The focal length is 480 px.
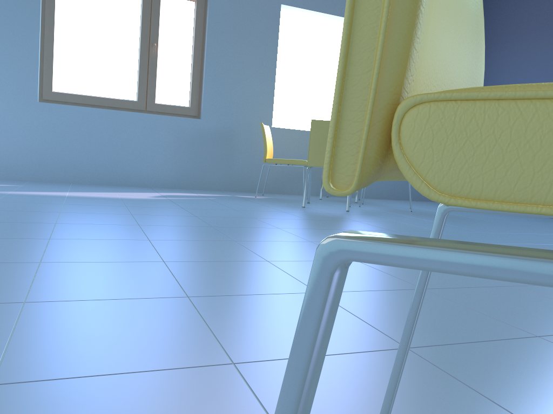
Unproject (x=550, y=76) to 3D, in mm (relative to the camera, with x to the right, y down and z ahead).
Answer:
(2738, -1303, 4784)

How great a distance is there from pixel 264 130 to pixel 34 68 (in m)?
2.09

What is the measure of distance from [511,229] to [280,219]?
1665 millimetres

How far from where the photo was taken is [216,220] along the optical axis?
8.55 feet

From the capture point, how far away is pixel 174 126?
185 inches

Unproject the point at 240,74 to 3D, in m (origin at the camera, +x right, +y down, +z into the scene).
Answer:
(-0.37, -1.36, 4.90)

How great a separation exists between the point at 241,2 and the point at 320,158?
6.80ft

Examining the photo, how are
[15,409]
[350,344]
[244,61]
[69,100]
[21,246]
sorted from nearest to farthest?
[15,409]
[350,344]
[21,246]
[69,100]
[244,61]

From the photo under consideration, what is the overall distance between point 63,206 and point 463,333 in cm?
233

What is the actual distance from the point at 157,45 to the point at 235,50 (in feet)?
2.51

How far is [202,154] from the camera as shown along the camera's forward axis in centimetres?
484

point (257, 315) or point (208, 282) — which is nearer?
point (257, 315)

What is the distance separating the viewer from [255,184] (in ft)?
16.7

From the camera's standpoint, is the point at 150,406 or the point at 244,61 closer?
the point at 150,406

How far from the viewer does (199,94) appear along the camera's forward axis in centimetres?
484

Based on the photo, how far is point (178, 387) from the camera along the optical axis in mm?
706

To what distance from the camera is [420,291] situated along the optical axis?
504 mm

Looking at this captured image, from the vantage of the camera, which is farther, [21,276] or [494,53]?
[494,53]

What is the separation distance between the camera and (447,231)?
2.94 m

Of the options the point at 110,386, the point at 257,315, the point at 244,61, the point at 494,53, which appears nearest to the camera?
the point at 110,386

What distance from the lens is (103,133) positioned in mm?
4480

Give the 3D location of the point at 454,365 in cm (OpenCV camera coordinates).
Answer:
(32, 29, 86)

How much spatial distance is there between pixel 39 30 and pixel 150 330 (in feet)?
13.6
